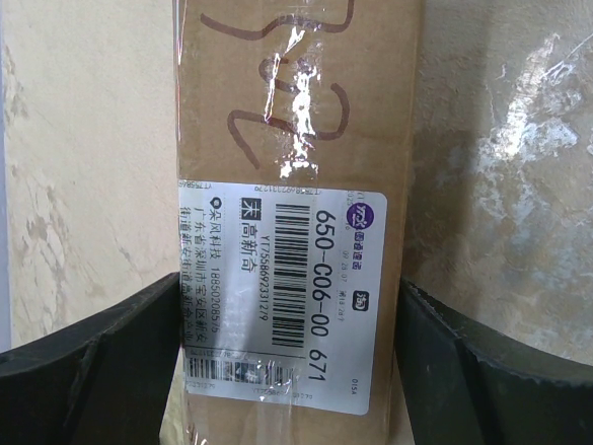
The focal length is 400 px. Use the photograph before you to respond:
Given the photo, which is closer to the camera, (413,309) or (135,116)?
(413,309)

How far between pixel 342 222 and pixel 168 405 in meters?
0.274

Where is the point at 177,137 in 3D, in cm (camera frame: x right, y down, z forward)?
(-3.6, -2.6, 12.1)

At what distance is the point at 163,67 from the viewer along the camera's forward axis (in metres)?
0.262

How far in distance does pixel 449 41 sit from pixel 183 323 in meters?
0.149

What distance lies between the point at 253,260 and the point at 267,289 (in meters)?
0.010

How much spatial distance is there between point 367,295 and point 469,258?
68 mm

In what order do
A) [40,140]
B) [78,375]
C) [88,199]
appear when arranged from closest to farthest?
[78,375] → [88,199] → [40,140]

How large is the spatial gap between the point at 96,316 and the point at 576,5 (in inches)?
7.10

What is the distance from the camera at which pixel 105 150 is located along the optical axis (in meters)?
0.317

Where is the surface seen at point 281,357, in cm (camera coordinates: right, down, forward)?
(-0.5, 4.4, 13.1)

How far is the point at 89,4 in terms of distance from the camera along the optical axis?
0.990 ft

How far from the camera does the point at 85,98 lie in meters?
0.324

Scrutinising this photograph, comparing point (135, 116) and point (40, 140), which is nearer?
point (135, 116)

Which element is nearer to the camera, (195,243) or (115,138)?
(195,243)

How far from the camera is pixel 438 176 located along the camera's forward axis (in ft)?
0.551

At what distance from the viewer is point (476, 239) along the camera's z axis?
0.534 feet

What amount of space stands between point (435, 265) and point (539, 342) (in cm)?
5.0

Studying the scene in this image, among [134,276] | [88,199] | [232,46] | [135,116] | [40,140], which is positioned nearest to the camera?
[232,46]

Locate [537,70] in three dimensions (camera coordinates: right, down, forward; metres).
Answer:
(0.089, -0.056, 0.141)

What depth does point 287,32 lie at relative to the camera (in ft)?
0.363

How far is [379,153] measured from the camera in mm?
114

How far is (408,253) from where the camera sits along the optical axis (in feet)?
0.596
